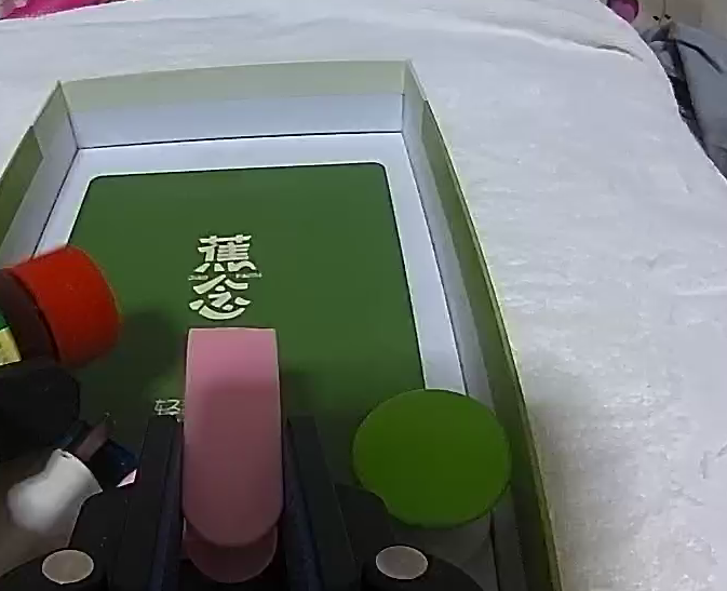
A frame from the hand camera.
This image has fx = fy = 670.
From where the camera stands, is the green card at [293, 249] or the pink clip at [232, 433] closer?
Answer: pink clip
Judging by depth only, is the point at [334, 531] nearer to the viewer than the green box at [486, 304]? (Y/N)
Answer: Y
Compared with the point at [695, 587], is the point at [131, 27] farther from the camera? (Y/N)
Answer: Y
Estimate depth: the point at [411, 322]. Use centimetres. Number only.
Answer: 19.8
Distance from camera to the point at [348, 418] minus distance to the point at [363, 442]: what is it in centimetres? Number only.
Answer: 3.9
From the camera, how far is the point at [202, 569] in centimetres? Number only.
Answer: 10.5
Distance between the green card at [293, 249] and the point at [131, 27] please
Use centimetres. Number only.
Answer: 23.3
